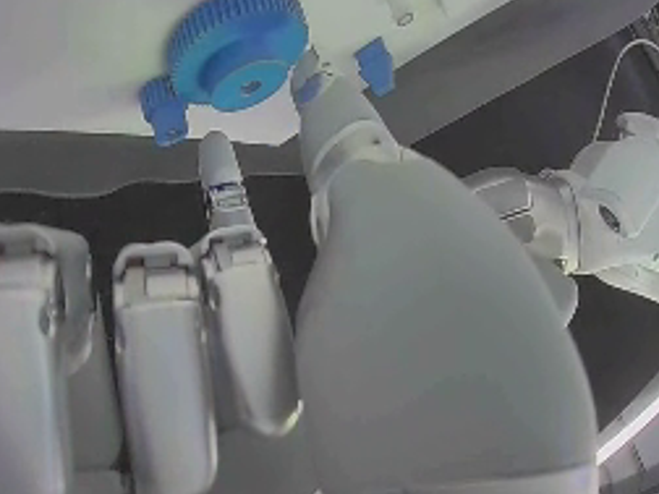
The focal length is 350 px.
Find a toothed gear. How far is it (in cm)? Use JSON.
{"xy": [236, 48], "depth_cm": 12.6}
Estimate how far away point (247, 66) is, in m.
0.133
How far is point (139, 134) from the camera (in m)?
0.180
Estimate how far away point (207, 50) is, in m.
0.123
